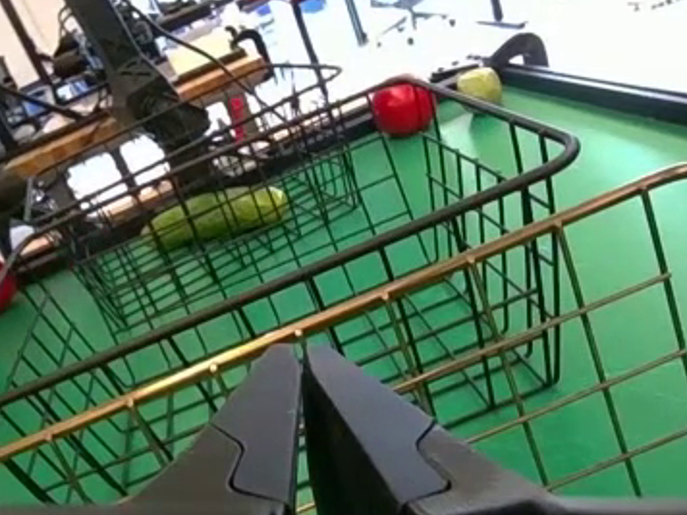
larger camera distance the spot at pixel [583, 444] or the spot at pixel [193, 226]: the spot at pixel [193, 226]
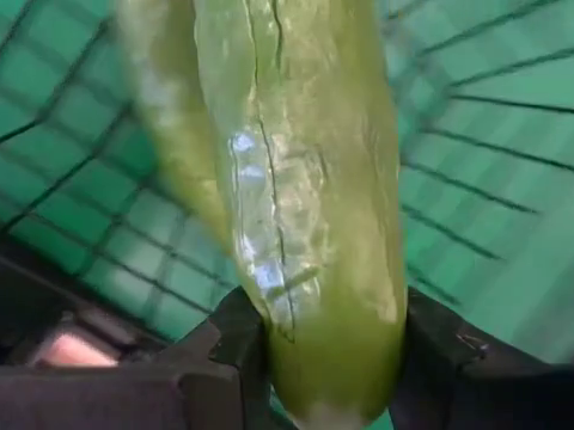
larger camera distance the spot at pixel [57, 330] or the spot at pixel [559, 212]: the spot at pixel [559, 212]
